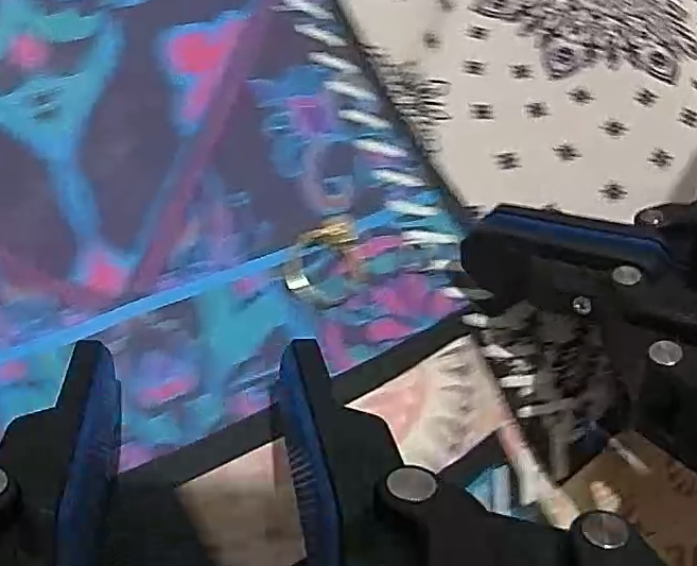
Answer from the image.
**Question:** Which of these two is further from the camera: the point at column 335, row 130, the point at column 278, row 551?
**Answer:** the point at column 335, row 130

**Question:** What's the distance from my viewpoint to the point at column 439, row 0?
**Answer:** 21.9 centimetres

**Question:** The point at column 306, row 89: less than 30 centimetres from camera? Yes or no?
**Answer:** yes

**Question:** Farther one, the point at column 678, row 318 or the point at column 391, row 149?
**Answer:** the point at column 391, row 149

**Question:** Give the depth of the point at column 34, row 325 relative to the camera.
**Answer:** 13.2 centimetres

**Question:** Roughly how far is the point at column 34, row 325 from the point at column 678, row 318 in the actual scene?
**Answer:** 13.8 centimetres

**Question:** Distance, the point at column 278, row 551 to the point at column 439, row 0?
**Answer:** 18.6 centimetres

